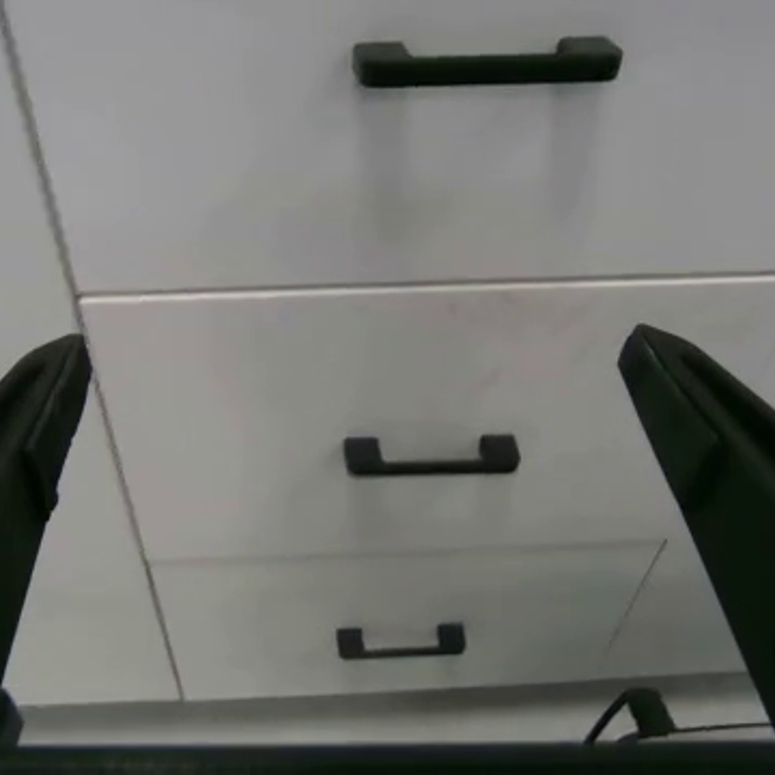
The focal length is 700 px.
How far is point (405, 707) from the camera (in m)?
0.64
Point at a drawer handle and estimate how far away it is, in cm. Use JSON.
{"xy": [586, 57], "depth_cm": 26.2}
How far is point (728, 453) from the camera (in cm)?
9.9
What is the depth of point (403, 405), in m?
0.38
